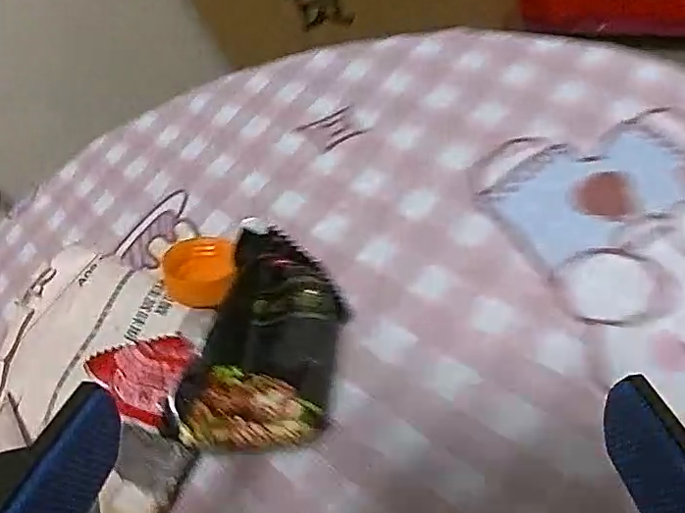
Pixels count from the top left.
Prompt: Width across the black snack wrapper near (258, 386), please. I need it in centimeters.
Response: 4.1 centimeters

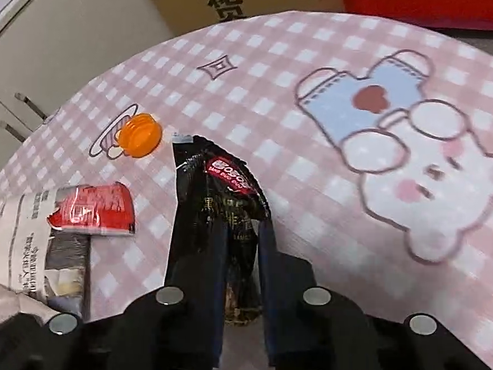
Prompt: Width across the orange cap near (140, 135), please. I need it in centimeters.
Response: 3.0 centimeters

